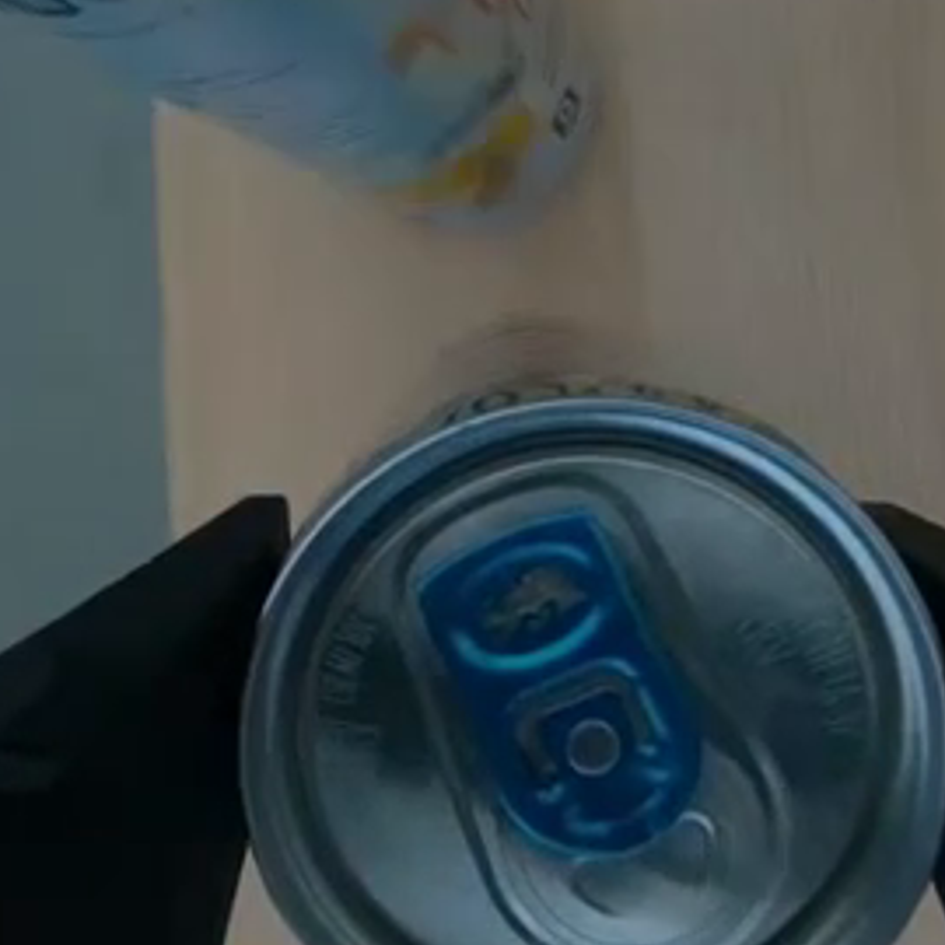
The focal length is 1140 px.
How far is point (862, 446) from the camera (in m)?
0.205
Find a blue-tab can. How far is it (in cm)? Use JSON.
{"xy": [600, 726], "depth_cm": 8.3}
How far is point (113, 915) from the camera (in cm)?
6.4
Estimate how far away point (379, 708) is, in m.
0.084
